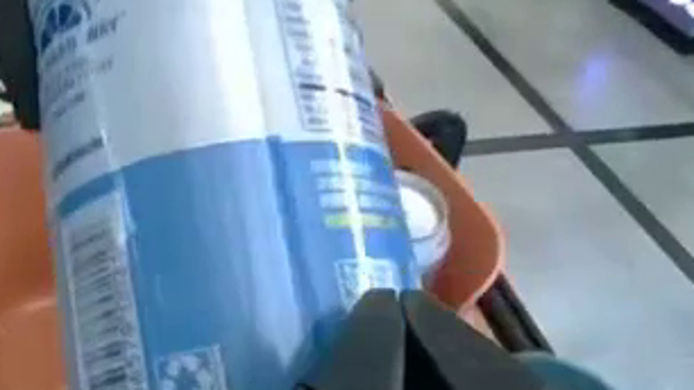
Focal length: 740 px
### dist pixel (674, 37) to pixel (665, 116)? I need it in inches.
Around 24.4in.

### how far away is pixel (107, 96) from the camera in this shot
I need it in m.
Around 0.121m.

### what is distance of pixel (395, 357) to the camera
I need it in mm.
Around 82mm.

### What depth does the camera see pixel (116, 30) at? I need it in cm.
Around 12.4cm.

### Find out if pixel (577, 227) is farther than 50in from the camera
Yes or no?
Yes.

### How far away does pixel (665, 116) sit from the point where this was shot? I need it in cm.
Around 251.9cm.

